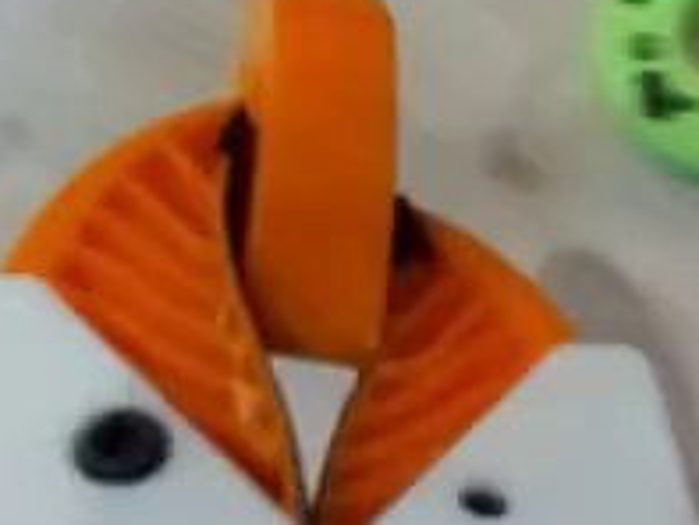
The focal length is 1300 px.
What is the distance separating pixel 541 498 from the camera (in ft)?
0.48

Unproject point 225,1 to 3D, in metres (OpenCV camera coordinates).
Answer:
(-0.045, -0.094, 0.457)

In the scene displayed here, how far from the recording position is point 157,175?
177mm

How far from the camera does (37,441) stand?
14.2 centimetres

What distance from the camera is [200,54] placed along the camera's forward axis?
454 mm

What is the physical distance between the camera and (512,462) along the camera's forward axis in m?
0.15

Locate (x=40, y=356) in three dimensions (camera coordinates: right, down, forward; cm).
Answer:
(-3.6, 1.1, 15.3)

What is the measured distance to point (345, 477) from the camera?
153 mm

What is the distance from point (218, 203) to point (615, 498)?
0.06 metres

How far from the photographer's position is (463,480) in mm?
148

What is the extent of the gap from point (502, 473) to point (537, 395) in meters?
0.01

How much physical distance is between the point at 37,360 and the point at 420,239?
5.6 centimetres

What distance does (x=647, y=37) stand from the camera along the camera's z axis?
0.39 metres

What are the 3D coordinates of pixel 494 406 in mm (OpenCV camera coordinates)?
(17, 17, 161)

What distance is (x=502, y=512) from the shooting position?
148mm
